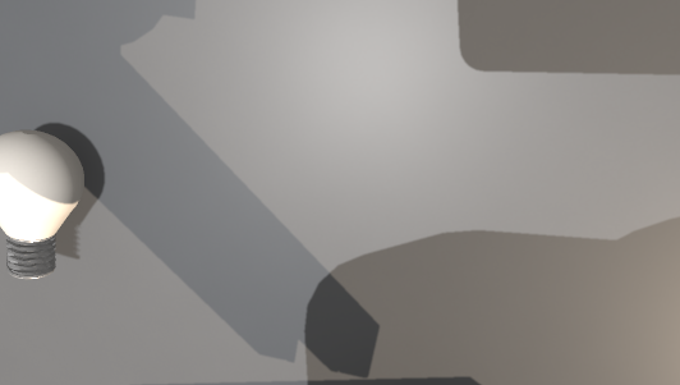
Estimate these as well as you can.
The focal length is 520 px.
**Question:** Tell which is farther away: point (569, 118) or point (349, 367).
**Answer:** point (349, 367)

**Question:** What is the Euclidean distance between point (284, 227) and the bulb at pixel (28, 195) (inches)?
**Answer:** 2.4 in

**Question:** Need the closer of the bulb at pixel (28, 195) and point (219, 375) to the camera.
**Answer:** the bulb at pixel (28, 195)

